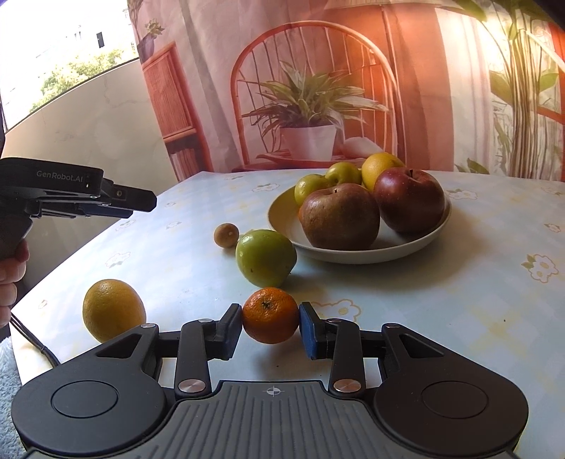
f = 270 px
[request] If the gripper ignored the item closer to the image's top edge, which of the tangerine located at (270, 315) or the small brown fruit located at (226, 235) would it pick? Return JSON.
[reply] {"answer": "the tangerine"}
[request] Suppose a radar at the camera lens pinged once. Would the echo off the small brown fruit located at (226, 235) arrive after the echo off the tangerine located at (270, 315)? Return JSON.
[reply] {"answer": "yes"}
